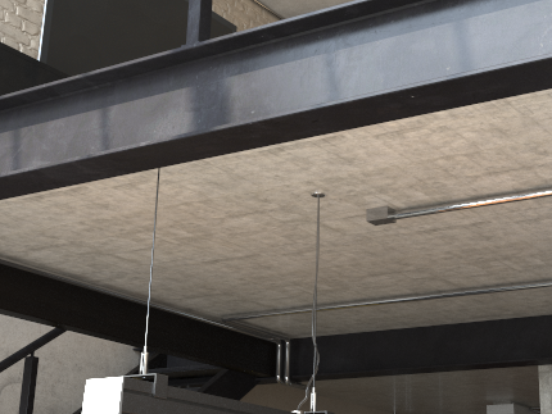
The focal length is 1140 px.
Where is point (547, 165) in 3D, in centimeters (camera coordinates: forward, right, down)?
(344, 83, -13)

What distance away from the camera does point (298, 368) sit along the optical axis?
626 centimetres

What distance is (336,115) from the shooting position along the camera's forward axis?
2.50 meters

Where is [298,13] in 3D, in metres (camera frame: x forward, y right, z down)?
(8.74, 0.17, -1.51)

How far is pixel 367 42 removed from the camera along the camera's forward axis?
2.51 meters

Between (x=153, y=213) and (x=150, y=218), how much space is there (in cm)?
7

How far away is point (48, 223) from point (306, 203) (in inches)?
39.9

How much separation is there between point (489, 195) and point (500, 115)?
0.72m

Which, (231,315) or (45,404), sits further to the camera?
(45,404)

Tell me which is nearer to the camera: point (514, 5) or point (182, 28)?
point (514, 5)

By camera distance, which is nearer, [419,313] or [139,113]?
[139,113]

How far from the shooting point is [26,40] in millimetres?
6486

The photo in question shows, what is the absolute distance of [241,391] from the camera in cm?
621

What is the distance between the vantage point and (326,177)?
11.9 feet

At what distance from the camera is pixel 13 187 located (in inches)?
122

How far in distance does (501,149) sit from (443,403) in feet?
18.6

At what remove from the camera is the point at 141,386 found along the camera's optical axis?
2.86 meters

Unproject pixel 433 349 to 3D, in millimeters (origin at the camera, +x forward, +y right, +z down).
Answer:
(5828, 799, 719)

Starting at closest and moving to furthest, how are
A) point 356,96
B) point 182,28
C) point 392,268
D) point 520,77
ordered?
point 520,77, point 356,96, point 392,268, point 182,28

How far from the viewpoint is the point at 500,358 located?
5.60m

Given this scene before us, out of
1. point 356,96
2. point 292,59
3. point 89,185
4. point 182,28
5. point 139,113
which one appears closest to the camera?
point 356,96

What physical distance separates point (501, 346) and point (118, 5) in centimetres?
247

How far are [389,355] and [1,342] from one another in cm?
203
